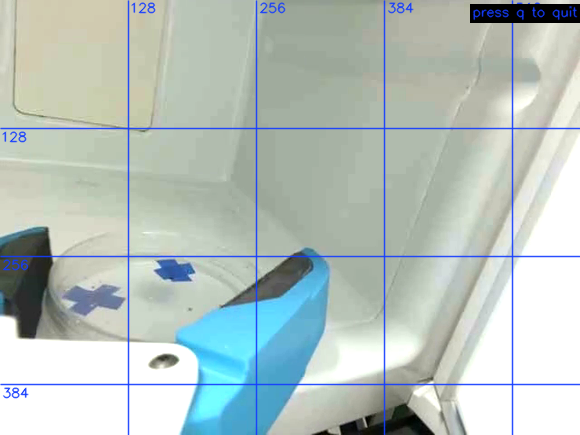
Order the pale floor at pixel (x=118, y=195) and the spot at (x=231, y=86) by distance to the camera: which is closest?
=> the pale floor at pixel (x=118, y=195)
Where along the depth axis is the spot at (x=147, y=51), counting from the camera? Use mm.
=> ~341mm
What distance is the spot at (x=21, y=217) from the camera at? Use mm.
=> ~256mm
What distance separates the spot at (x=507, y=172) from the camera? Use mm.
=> ~176mm
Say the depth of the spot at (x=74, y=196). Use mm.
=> ~299mm
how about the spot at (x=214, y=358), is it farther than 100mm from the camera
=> no
